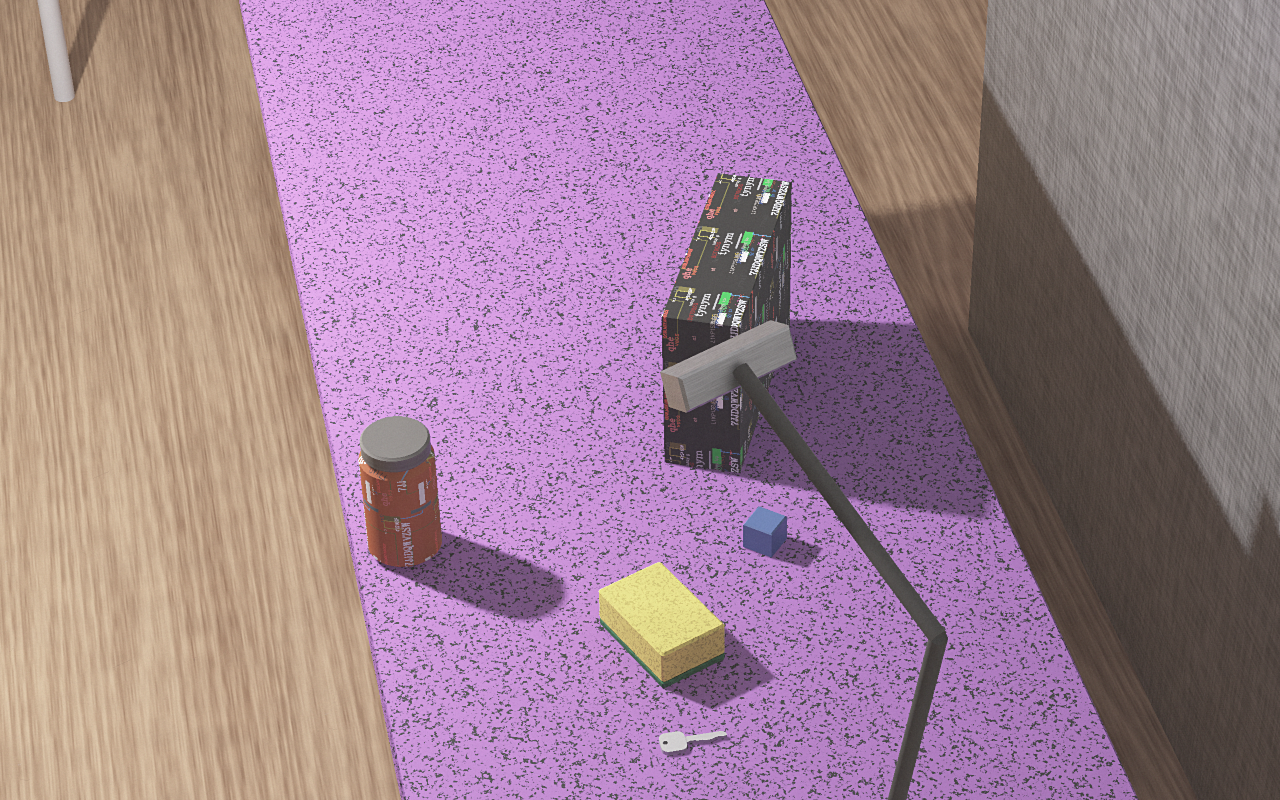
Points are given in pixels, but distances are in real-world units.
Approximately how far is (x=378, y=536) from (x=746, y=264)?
0.377 meters

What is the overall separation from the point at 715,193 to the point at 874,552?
2.367ft

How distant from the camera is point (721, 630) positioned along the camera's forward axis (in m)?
2.276

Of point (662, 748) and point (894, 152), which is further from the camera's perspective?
point (894, 152)

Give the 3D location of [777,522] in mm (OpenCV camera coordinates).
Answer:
(111, 99, 2382)

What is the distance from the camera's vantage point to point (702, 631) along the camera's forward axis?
2.270m

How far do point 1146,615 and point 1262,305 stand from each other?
559mm

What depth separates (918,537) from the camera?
2.403 meters

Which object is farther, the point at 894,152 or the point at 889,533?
the point at 894,152

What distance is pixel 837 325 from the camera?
8.607 feet

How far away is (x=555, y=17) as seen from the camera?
303.3cm

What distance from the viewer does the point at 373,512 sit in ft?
7.722

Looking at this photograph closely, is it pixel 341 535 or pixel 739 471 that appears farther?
pixel 341 535

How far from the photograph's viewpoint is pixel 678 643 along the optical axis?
7.415 feet

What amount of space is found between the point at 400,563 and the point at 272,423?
3.823 feet

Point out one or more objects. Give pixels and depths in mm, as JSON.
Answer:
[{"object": "jar", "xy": [400, 491], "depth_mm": 2330}, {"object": "block", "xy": [765, 531], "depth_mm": 2374}]

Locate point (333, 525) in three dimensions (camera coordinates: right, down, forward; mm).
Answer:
(-349, 143, 3369)

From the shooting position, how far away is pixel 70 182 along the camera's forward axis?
154.01 inches
